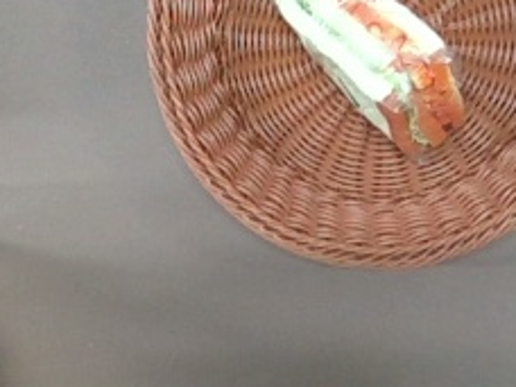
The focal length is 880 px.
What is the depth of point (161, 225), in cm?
65.5
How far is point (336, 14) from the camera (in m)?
0.508
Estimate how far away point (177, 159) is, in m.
0.637
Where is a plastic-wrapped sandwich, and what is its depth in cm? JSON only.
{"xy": [392, 64], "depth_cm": 46.8}
